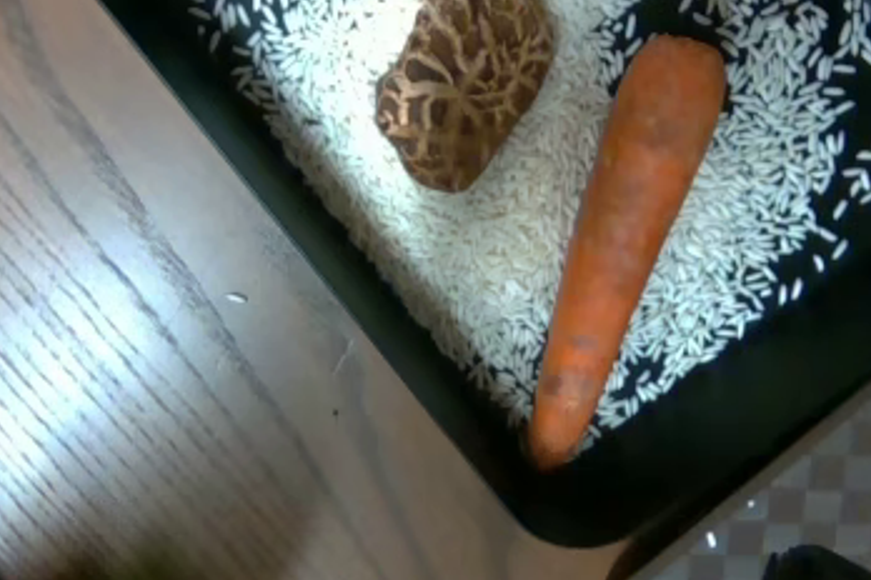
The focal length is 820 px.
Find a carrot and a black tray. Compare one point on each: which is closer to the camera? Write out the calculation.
Carrot: at (674, 83), depth ≈ 22.0 cm
Black tray: at (674, 458), depth ≈ 26.2 cm
Depths: 22.0 < 26.2
Answer: carrot
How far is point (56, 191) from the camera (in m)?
0.252
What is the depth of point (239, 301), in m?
0.261
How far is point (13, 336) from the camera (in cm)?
26.3
